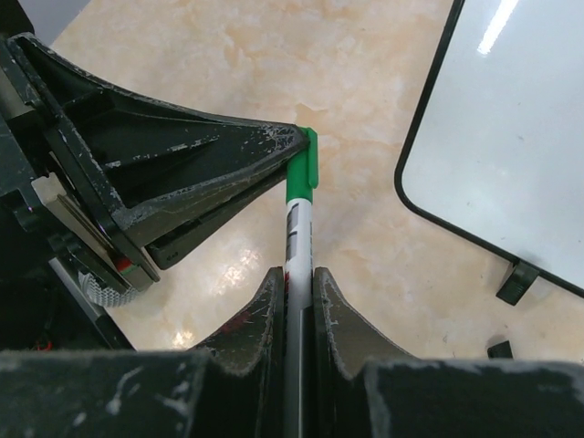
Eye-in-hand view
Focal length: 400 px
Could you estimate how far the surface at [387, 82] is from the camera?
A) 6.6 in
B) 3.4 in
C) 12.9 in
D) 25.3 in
C) 12.9 in
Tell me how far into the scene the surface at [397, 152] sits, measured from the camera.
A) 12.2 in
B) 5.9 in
A) 12.2 in
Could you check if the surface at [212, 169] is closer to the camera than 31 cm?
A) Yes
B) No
A) Yes
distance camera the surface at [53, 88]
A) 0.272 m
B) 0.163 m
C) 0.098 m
B) 0.163 m
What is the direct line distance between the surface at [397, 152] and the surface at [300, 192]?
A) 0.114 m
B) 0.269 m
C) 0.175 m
C) 0.175 m
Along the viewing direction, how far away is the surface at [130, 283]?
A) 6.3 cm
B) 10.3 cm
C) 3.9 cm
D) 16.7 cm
D) 16.7 cm
